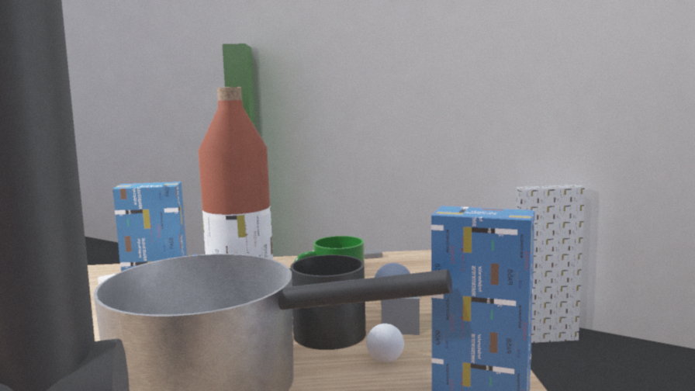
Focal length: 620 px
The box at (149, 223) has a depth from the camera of 0.929 m.
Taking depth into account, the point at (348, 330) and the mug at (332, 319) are 0.027 m apart.
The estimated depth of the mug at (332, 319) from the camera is 0.735 m.
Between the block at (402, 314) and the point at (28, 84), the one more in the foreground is the point at (28, 84).
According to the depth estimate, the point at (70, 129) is 0.392 m from the camera.
